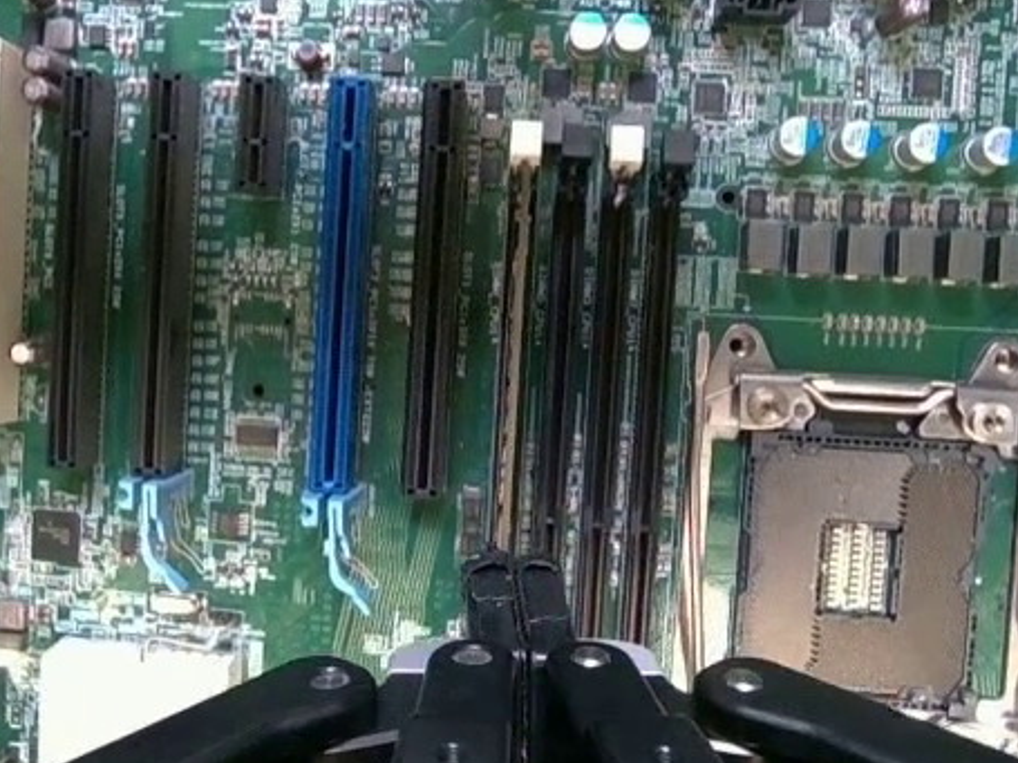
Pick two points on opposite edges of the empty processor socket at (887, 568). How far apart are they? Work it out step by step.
Physical size ≈ 4.6 cm
Opposite edges: (748, 556), (966, 575)
Size in pixels = √((966 - 748)² + (575 - 556)²) = 219 px
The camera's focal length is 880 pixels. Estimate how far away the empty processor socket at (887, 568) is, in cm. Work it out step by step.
Depth = focal length · physical size / size in pixels = 880 · 4.6 / 219 = 18.5 cm
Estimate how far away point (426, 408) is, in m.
0.190
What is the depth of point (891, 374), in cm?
18.9
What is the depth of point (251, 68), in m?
0.200
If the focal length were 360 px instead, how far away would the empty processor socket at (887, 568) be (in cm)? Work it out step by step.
Depth = focal length · physical size / size in pixels = 360 · 4.6 / 219 = 7.6 cm
